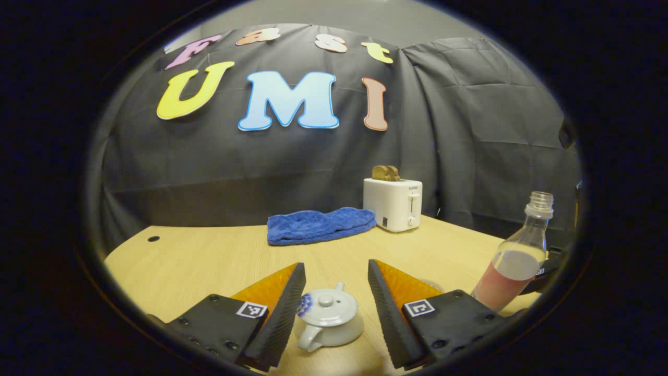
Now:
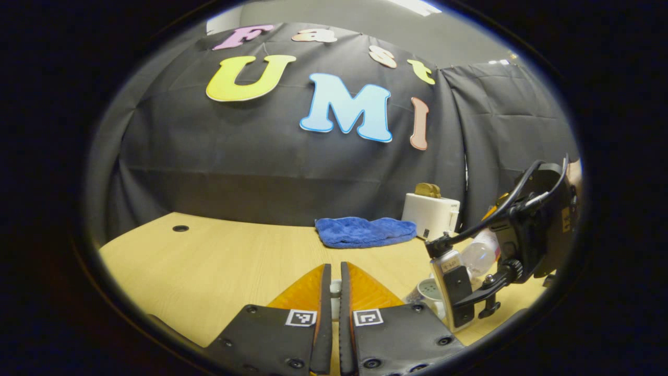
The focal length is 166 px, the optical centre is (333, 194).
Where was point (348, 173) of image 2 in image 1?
[294, 166]
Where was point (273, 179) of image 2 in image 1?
[222, 184]
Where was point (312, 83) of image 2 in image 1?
[250, 83]
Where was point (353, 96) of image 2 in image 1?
[292, 87]
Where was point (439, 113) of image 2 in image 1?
[400, 90]
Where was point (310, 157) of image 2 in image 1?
[252, 156]
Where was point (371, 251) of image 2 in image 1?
[315, 247]
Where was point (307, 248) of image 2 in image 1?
[251, 248]
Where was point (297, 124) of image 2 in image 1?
[236, 126]
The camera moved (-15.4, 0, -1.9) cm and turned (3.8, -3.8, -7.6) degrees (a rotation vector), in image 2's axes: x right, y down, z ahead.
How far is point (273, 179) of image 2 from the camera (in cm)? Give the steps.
Same point in image 1: (222, 184)
Lens distortion: too large to triangulate
Depth by eye ≈ 55.9 cm
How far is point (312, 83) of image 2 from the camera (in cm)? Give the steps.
Same point in image 1: (250, 83)
Lens distortion: too large to triangulate
Depth by eye ≈ 55.6 cm
